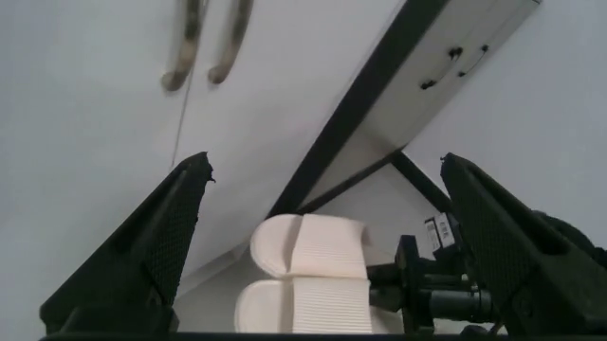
The camera is separated from the spot at pixel (x=556, y=203) by 930mm.
The scene depth at the spot at pixel (x=463, y=139) is 1071mm.
In camera coordinates, the spot at pixel (x=498, y=100) has a depth of 949mm.
From the viewpoint of this photo, the spot at pixel (x=217, y=319) is 721mm away.
In camera coordinates, the spot at pixel (x=478, y=77) has a depth of 969mm.
